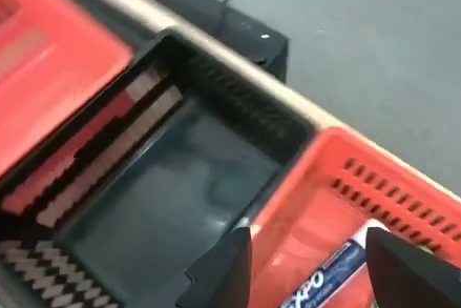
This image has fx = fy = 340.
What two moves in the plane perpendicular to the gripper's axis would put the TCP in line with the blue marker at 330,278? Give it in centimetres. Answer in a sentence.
Go 2.0 centimeters right and 6.5 centimeters down.

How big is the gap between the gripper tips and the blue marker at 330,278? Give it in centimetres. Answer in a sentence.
I estimate 9.5 centimeters.

